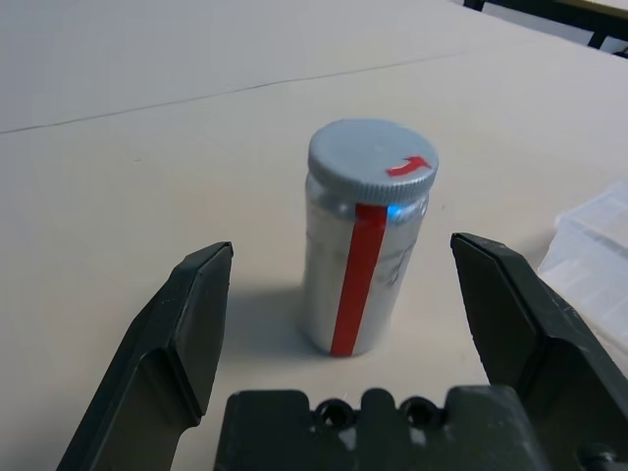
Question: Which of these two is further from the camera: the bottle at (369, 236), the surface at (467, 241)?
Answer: The bottle at (369, 236)

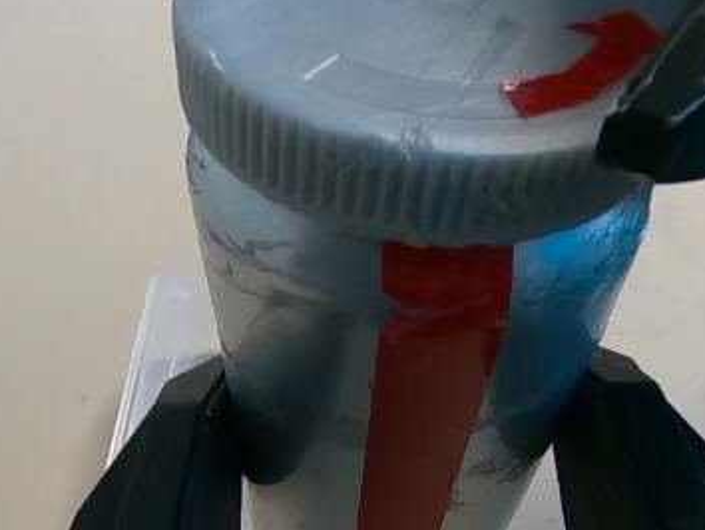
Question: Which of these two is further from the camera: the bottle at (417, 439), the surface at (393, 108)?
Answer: The bottle at (417, 439)

